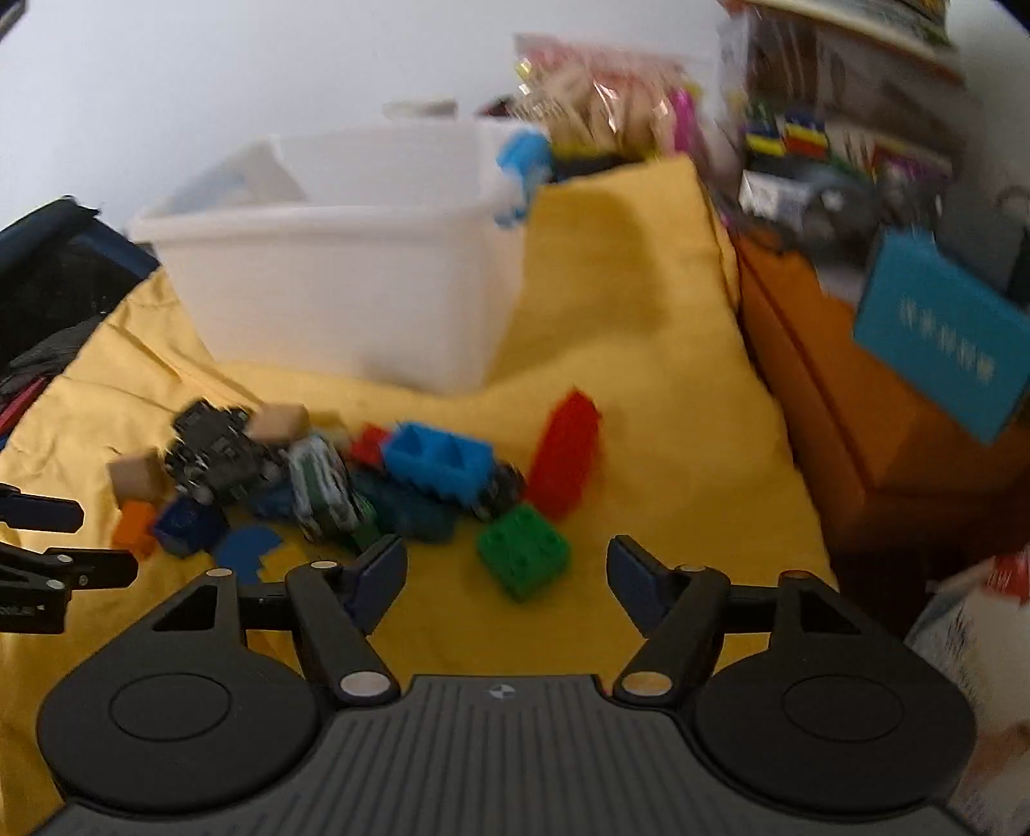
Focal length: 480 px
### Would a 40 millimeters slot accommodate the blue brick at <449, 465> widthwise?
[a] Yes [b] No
[a]

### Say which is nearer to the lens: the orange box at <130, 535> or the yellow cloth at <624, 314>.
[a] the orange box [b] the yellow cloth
[a]

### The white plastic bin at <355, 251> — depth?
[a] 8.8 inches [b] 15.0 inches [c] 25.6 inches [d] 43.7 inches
[a]

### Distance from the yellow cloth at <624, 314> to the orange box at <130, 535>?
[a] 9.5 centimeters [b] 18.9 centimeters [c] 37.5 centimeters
[c]

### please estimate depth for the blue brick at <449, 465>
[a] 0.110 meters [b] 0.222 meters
[b]

